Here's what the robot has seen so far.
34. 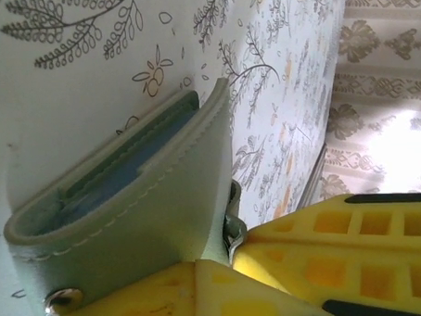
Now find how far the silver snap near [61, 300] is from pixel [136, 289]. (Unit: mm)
The actual distance between pixel [136, 289] and the silver snap near [61, 300] is close to 16 millimeters.
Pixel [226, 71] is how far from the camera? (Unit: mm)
The estimated depth of pixel [226, 71] from the camera is 145 millimeters.
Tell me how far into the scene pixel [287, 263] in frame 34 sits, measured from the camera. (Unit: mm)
Pixel [287, 263] in frame 34 sits 103 millimeters from the camera.
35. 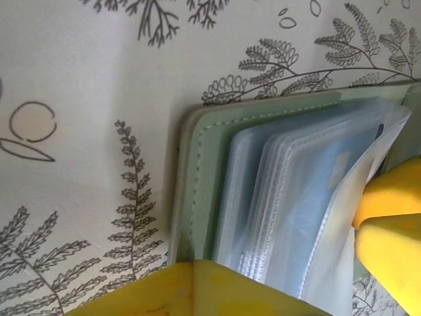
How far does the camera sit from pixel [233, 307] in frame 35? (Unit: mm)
From where the picture was taken, pixel [233, 307] in frame 35 is about 73 millimeters away.
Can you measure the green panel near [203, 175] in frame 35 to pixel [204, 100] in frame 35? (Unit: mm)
The green panel near [203, 175] in frame 35 and pixel [204, 100] in frame 35 sit about 17 millimeters from each other.
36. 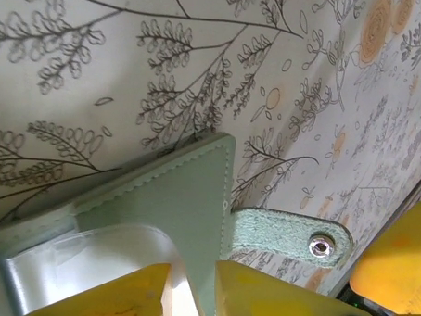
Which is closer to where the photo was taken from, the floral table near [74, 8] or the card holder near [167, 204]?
Measured from the camera, the closer of the floral table near [74, 8] and the card holder near [167, 204] is the floral table.
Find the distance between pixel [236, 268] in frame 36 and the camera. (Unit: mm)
Pixel [236, 268] in frame 36 lies at roughly 86 millimeters from the camera.
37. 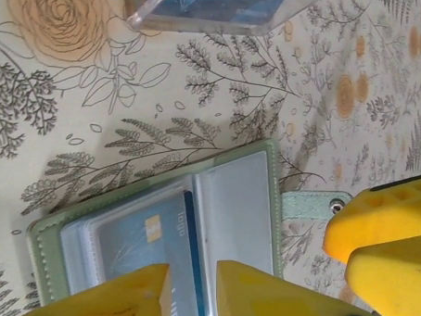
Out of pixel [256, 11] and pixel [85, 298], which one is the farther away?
In this photo, of pixel [256, 11] and pixel [85, 298], the more distant one is pixel [256, 11].
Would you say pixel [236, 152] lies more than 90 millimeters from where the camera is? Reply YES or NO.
YES
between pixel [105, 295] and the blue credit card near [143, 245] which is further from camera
Between pixel [105, 295] and the blue credit card near [143, 245], the object deeper in the scene is the blue credit card near [143, 245].
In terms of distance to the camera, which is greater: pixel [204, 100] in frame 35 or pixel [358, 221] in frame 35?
Of the two, pixel [204, 100] in frame 35 and pixel [358, 221] in frame 35, the farther is pixel [358, 221] in frame 35.
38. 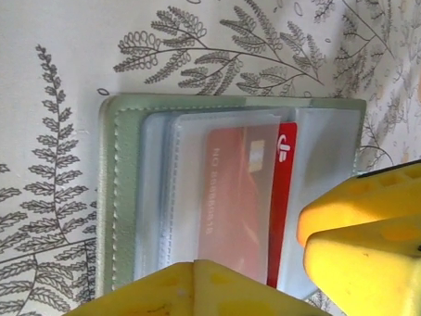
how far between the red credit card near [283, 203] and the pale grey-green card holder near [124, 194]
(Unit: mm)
Straight-line distance, the red credit card near [283, 203] to the pale grey-green card holder near [124, 194]: 76 millimeters.
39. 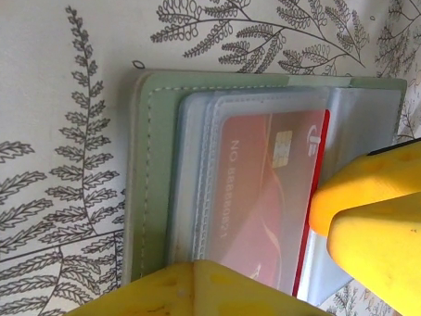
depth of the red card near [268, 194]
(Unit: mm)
Relative to the camera, the red card near [268, 194] sits at a depth of 110 millimeters.
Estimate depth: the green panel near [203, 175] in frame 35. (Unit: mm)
The estimated depth of the green panel near [203, 175] in frame 35 from the camera is 84 millimeters.
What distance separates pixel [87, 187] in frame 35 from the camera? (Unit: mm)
Along the camera's viewing axis, pixel [87, 187] in frame 35 is 70 millimeters out.
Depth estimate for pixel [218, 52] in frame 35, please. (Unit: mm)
Looking through the camera, pixel [218, 52] in frame 35 is about 77 millimeters away.
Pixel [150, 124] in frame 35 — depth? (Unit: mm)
Measured from the camera, pixel [150, 124] in frame 35 is 73 millimeters away.
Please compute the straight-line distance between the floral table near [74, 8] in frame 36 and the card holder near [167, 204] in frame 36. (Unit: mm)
The direct distance between the floral table near [74, 8] in frame 36 and the card holder near [167, 204] in frame 36 works out to 59 millimeters.
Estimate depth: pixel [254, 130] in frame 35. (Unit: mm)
Relative to the camera, pixel [254, 130] in frame 35 sits at a depth of 86 millimeters.
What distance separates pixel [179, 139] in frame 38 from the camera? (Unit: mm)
The distance between the lens and pixel [179, 139] in frame 38 is 97 millimeters.
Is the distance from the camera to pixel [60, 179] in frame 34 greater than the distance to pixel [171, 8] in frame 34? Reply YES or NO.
NO
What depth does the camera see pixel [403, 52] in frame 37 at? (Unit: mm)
The depth at pixel [403, 52] in frame 37 is 436 millimeters.
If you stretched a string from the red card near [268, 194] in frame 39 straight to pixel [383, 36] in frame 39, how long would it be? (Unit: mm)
The 3D distance between the red card near [268, 194] in frame 39 and pixel [383, 36] in frame 39 comes to 103 millimeters.
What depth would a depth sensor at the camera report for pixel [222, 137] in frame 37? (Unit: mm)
Pixel [222, 137] in frame 37 lies at roughly 205 millimeters from the camera.
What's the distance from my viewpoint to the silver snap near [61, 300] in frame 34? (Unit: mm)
The depth of the silver snap near [61, 300] in frame 34 is 63 millimeters.
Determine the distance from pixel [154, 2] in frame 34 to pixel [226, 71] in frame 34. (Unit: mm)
The straight-line distance between pixel [154, 2] in frame 34 and pixel [226, 71] in frame 34 is 60 millimeters.
